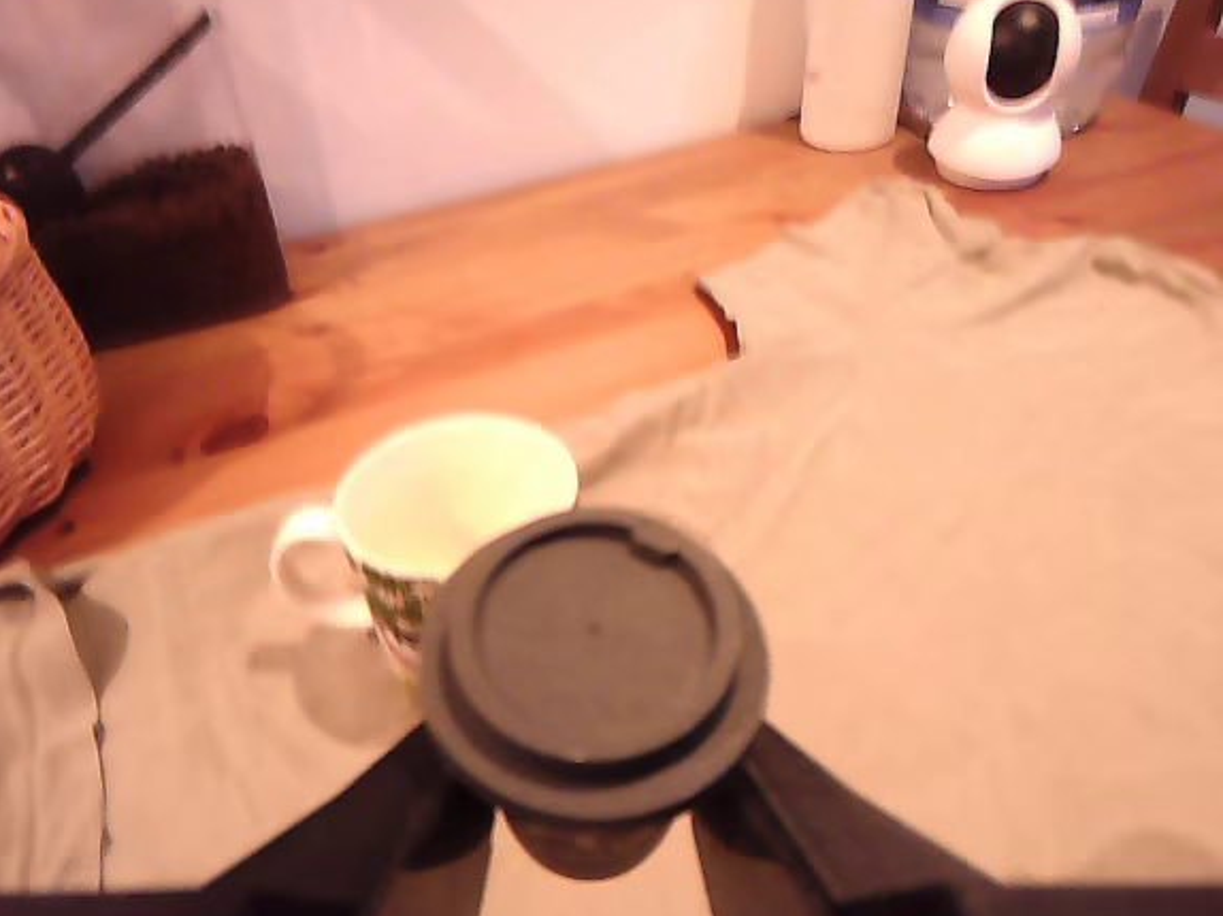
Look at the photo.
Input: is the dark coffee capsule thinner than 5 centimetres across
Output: yes
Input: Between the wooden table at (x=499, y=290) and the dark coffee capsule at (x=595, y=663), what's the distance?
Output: I get 51.9 centimetres.
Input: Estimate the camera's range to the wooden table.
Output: Roughly 59.3 centimetres.
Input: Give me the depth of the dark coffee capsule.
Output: Its depth is about 9.5 centimetres.
